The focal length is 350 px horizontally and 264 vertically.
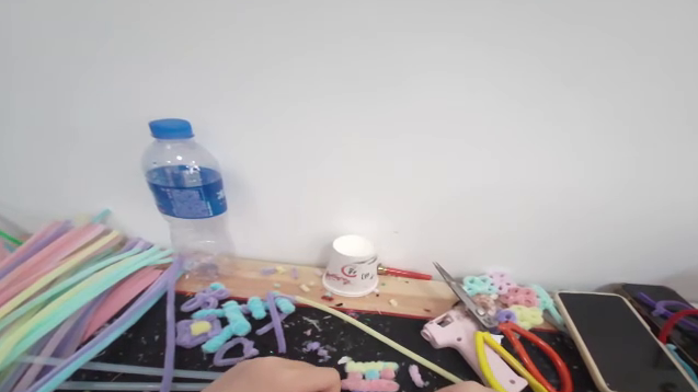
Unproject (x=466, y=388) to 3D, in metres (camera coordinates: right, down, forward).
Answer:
(0.089, 0.194, 0.226)

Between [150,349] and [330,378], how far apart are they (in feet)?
0.609

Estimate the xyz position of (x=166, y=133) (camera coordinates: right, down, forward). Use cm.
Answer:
(-15.0, -6.5, 31.9)

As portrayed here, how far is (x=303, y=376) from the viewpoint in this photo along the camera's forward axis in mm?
222

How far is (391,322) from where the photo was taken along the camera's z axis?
1.143 feet

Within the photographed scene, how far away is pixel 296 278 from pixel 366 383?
0.625 ft

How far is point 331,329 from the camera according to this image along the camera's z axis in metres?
0.338

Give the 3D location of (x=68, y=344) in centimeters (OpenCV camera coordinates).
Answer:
(-24.9, 17.7, 30.2)

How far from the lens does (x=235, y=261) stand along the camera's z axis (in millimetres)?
448

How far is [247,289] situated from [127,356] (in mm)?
135

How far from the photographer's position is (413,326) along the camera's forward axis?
34.5 centimetres

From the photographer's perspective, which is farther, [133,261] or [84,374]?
[133,261]

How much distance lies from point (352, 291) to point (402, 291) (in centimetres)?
6.7

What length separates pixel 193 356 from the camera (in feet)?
0.981

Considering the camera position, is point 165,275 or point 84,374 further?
point 165,275

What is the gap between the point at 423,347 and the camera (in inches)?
12.48

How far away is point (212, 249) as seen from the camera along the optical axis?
454 mm

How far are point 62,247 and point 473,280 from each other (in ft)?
1.507

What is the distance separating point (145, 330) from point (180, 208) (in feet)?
0.536

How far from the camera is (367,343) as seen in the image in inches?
12.65
